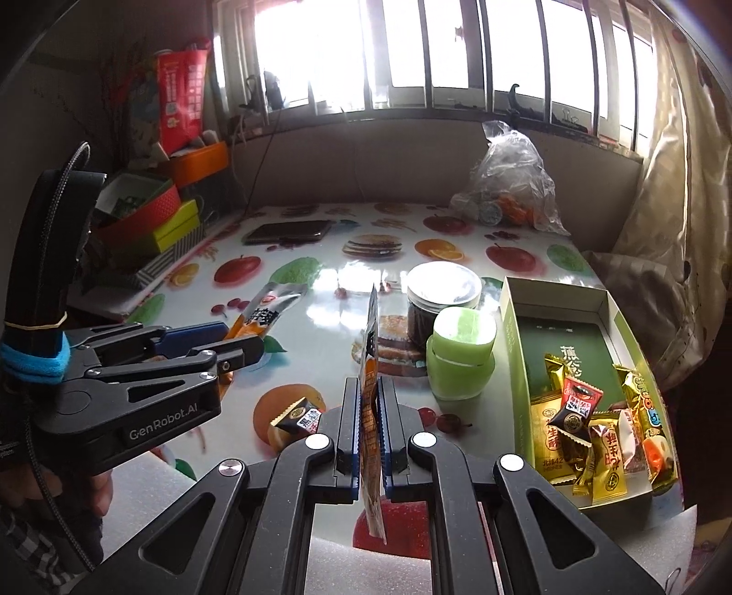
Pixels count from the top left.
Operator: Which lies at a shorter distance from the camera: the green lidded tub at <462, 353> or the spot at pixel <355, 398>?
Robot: spot at pixel <355, 398>
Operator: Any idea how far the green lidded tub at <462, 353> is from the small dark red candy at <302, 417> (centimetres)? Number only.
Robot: 12.9
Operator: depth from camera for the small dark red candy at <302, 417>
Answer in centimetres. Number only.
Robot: 20.4
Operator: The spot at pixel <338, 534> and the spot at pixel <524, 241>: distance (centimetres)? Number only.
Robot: 49.6
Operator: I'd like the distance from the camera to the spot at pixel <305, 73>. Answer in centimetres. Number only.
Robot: 49.3
